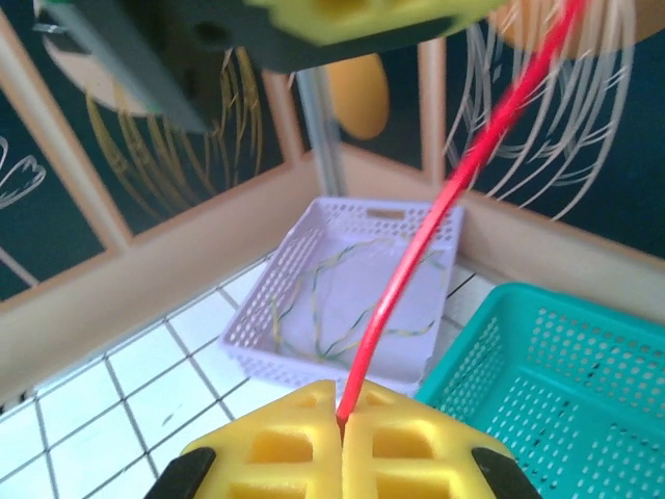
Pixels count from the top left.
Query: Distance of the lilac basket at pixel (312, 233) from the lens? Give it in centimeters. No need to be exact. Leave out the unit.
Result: 71
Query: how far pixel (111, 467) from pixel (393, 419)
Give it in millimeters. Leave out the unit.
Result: 543
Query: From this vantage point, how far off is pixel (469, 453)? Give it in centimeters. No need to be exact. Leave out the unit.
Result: 6
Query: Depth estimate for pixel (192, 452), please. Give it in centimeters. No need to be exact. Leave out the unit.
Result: 6
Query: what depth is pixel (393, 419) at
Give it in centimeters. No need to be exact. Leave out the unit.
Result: 7
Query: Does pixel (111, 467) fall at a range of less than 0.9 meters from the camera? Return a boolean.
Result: true
